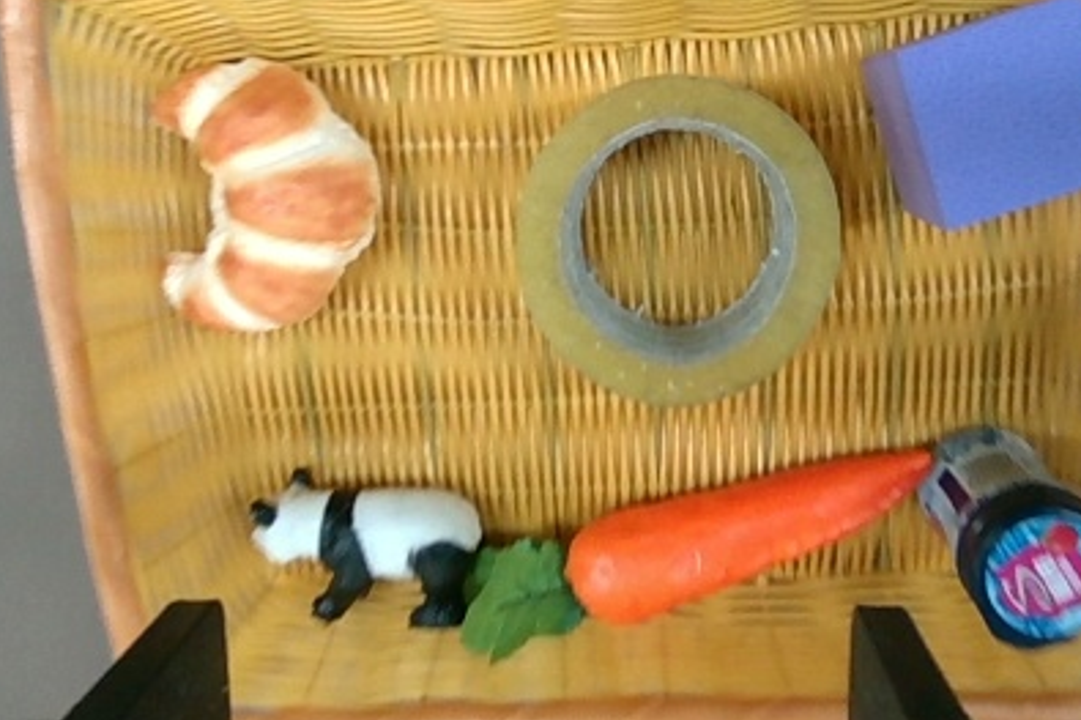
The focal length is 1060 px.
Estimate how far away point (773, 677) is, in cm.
38.7
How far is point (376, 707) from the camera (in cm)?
38.8
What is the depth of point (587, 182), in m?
0.373
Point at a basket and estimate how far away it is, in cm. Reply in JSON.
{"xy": [1074, 321], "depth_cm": 39.8}
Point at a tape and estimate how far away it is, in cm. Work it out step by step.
Position in the image: (655, 362)
Edge pixels: (678, 78), (678, 403)
Size in the image = 403 − 78 = 325 px
Actual size ≈ 11.1 cm
Depth = focal length × actual size / size in the image = 1060 × 11.1 / 325 = 36.2 cm
